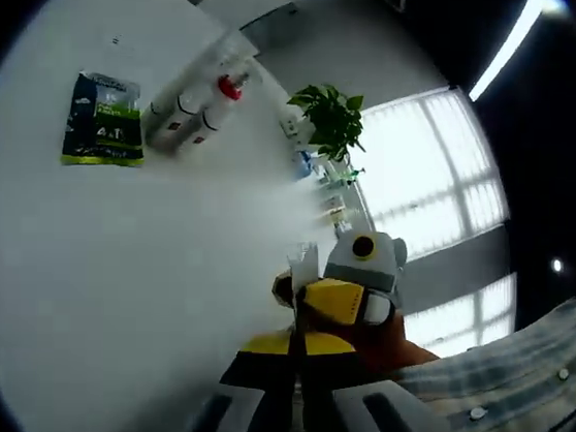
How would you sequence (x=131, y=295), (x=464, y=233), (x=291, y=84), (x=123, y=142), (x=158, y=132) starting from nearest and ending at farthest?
(x=131, y=295), (x=123, y=142), (x=158, y=132), (x=464, y=233), (x=291, y=84)

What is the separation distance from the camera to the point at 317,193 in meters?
1.032

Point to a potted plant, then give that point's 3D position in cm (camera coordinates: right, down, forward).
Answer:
(328, 118), at (16.9, -41.5, 84.9)

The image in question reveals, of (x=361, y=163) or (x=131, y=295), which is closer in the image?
(x=131, y=295)

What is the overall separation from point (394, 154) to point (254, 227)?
2142 millimetres

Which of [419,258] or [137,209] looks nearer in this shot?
[137,209]

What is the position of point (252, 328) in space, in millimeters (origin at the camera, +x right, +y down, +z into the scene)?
(-58, 177, 312)

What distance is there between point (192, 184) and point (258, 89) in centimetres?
68.4

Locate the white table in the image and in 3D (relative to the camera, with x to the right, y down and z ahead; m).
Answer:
(109, 278), at (-0.174, 0.056, 0.153)

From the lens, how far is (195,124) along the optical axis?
255mm

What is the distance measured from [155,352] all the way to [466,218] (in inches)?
104.87

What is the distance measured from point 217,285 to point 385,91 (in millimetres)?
2550

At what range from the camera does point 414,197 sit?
6.639 feet

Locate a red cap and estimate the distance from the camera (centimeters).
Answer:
(229,87), 24.4 centimeters

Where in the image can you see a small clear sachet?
(302,261)

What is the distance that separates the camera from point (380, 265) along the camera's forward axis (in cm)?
20.1

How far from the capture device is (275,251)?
1.548 ft

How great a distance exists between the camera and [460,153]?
178.4cm

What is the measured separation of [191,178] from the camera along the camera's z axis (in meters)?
0.314

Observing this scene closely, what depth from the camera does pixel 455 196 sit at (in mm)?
1846

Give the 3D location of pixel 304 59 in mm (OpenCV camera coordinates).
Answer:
(180, -1966, 2218)
